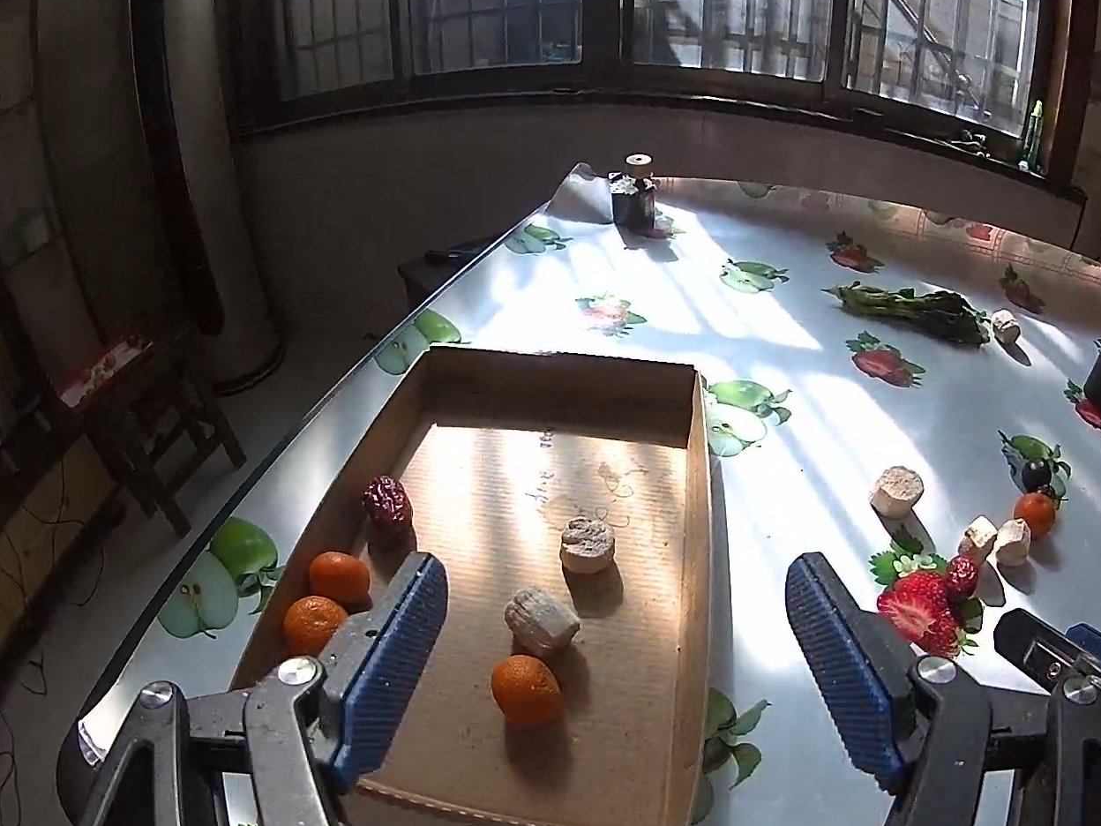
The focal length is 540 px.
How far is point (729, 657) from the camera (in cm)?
24.4
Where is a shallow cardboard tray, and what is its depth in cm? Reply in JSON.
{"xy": [505, 446], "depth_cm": 35.5}
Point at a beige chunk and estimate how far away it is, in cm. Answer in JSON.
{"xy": [587, 542], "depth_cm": 27.3}
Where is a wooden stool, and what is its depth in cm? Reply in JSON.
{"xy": [157, 398], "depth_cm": 127.5}
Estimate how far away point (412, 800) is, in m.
0.15
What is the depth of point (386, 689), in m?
0.08
